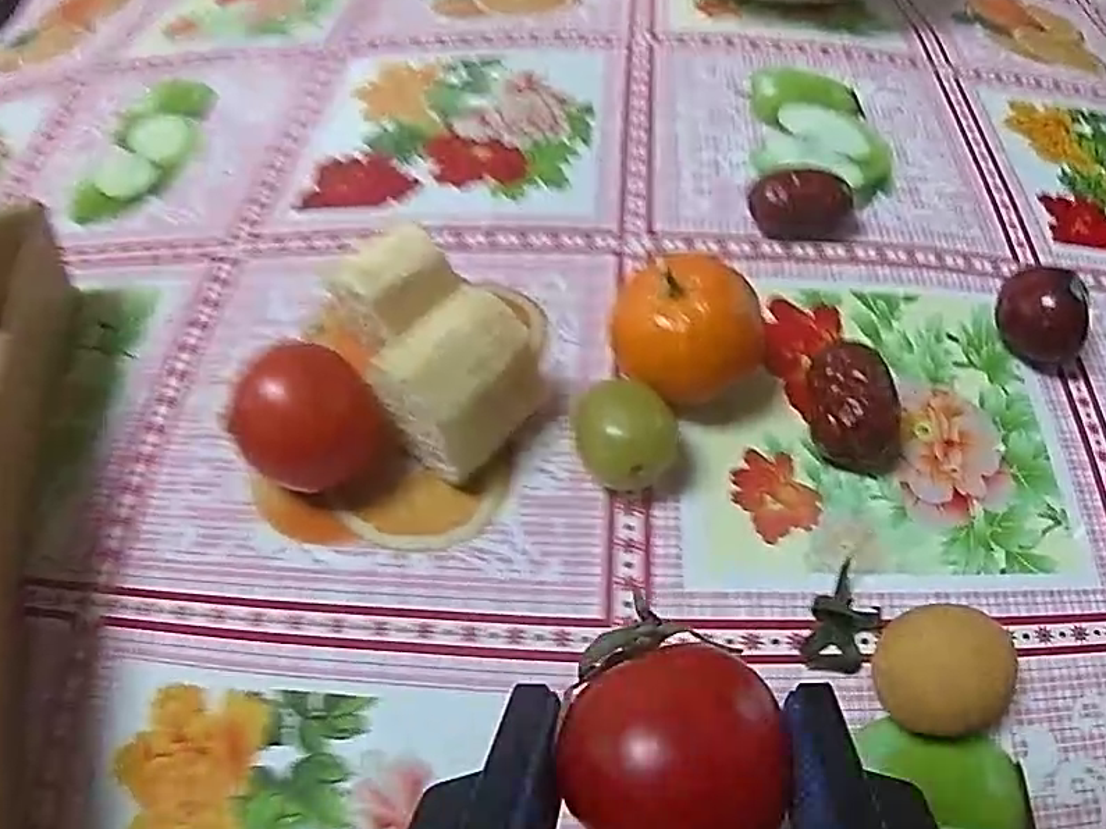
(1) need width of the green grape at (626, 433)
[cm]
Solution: 2.2 centimetres.
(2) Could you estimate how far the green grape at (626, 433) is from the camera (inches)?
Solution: 7.1 inches.
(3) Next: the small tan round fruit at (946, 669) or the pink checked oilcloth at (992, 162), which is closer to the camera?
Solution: The small tan round fruit.
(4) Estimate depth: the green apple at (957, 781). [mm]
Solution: 157 millimetres.
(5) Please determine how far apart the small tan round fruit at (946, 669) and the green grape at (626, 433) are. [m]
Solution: 0.081 metres.
